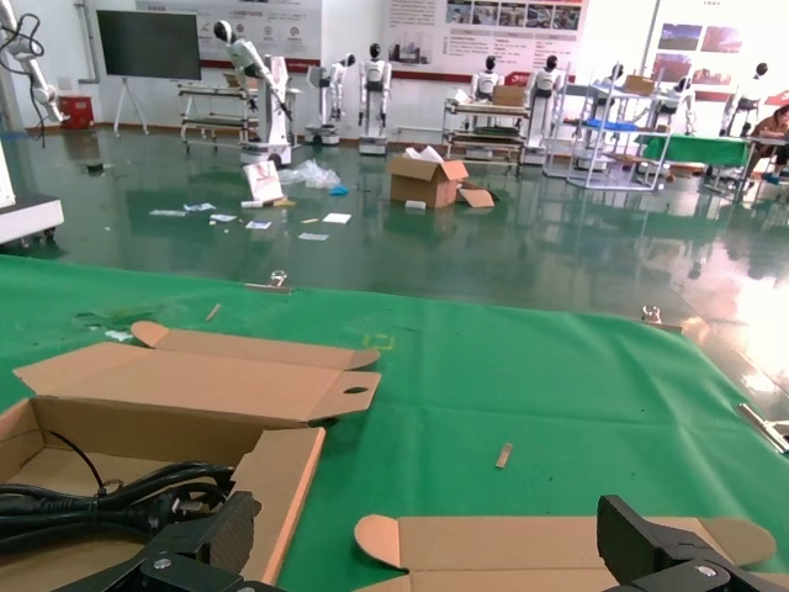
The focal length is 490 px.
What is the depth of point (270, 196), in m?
3.884
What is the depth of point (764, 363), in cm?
215.9
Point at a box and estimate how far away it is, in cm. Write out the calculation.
Pixel: (425, 181)
Edge pixels: (391, 180), (456, 185)
Apparent span = √((456 − 391)² + (185 − 180)²) = 65 px
True span ≈ 56.7 cm
Distance = focal length × true span ÷ apparent span = 490 × 56.7 ÷ 65 = 427.4 cm
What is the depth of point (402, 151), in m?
5.713
